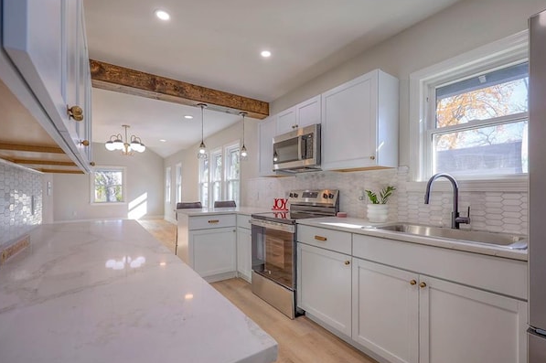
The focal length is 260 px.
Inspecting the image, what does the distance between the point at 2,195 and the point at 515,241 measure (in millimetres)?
2729

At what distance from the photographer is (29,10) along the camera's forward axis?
0.39 m

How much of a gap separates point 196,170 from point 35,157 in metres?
6.27

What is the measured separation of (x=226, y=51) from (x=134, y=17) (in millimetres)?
809

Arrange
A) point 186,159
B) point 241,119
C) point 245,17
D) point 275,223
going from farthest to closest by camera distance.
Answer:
1. point 186,159
2. point 241,119
3. point 275,223
4. point 245,17

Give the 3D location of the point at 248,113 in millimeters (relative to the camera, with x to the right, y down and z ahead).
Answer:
(-372, -1038, 4032)

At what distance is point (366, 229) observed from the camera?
1.76 m

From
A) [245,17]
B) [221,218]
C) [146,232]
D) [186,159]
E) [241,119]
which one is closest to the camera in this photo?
[146,232]

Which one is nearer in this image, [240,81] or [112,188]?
[240,81]

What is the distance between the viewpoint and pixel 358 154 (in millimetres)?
2208

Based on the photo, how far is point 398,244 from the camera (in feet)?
5.03

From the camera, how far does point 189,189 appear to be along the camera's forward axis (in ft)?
25.7

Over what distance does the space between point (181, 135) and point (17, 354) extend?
6.64m

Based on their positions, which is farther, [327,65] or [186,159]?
[186,159]

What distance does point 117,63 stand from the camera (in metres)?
2.89

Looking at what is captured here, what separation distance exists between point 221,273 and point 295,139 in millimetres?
1935

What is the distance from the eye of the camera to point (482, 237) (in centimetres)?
162

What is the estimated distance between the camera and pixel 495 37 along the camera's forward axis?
5.51 ft

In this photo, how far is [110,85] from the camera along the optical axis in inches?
117

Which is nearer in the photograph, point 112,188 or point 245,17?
point 245,17

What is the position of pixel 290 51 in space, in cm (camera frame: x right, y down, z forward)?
(18, -130, 262)

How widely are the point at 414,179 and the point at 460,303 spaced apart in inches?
41.6

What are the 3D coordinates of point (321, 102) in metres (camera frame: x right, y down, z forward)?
(0.49, -0.78, 2.58)
